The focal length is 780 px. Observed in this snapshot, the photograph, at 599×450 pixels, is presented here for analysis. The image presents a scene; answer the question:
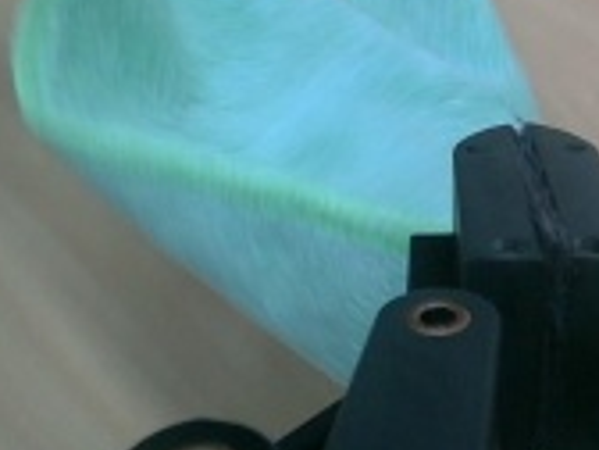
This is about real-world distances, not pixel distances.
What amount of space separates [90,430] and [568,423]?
21.9cm

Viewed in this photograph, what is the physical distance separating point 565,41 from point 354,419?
0.928 feet

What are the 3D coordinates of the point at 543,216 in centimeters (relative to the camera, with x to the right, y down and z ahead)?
(2.9, -0.1, 8.8)

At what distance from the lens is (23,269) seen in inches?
12.36

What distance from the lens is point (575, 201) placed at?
8.8 cm

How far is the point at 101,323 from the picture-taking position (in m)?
0.294

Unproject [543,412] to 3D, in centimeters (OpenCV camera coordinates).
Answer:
(2.7, 2.1, 8.3)

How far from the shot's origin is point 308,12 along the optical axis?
32.3 cm

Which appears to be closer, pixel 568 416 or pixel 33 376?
pixel 568 416

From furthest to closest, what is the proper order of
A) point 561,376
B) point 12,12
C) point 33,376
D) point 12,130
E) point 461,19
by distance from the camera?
1. point 12,12
2. point 12,130
3. point 461,19
4. point 33,376
5. point 561,376

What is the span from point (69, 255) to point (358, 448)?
267mm

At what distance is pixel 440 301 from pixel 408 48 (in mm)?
247

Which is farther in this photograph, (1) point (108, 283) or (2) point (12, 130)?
(2) point (12, 130)

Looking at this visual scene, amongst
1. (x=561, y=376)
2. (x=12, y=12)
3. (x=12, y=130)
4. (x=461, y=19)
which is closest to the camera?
(x=561, y=376)

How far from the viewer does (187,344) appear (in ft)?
0.925

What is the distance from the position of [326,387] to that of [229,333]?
0.131 ft

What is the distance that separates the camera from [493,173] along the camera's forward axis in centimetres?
10.1

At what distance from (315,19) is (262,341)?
133 millimetres

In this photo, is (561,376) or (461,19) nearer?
(561,376)

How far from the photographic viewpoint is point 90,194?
324 mm

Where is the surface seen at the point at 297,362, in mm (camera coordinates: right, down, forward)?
(1, 45, 269)

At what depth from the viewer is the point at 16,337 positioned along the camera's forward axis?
0.983 ft

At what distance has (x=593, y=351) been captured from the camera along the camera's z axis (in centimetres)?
8.0
